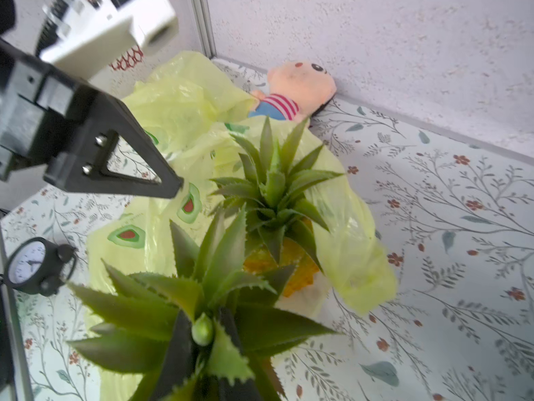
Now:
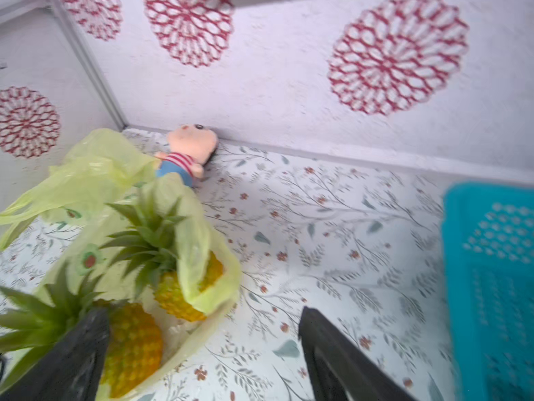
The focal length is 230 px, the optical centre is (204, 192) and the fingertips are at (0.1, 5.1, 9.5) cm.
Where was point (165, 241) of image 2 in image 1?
[289, 200]
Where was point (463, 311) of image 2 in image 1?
out of view
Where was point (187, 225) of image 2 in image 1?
[334, 187]
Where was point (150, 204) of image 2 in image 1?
[291, 147]
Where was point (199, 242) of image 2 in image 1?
[356, 215]
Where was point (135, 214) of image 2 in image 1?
[261, 157]
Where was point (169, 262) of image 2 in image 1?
[285, 229]
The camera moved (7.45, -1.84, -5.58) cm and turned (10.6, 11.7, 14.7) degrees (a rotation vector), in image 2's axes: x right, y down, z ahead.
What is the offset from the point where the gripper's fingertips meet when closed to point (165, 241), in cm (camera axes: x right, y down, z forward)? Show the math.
In image 1: (289, 200)
Lens distortion: small
With the camera's turn undone = (289, 200) rotated by (-10.6, -11.7, -14.7) degrees = (245, 226)
Shift in x = 245 - 165 = 80 px
Pixels from centre = 245 - 204 = 41 px
Depth = (focal length * move right - pixels from centre * move ahead) / shift = (230 * 7.45 - 41 * (-5.58)) / 80 = (1713.5 - (-228.78)) / 80 = 1942.28 / 80 = 24.3 cm
Right of the camera: about -4.2 cm
Down from the camera: about 4.8 cm
From the fingertips = (right, down, depth) - fingertips = (-4.2, 4.8, 24.3) - (0.1, 5.1, 9.5) = (-4.3, -0.3, 14.8) cm
Between the fingers? no
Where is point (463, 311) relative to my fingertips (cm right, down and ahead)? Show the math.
In image 1: out of view, so can't triangulate
Depth: about 20.7 cm
Right of the camera: about 23.4 cm
Down from the camera: about 10.0 cm
From the fingertips = (right, down, depth) - fingertips = (23.4, 10.0, 20.7) - (0.1, 5.1, 9.5) = (23.3, 4.9, 11.2) cm
Between the fingers? no
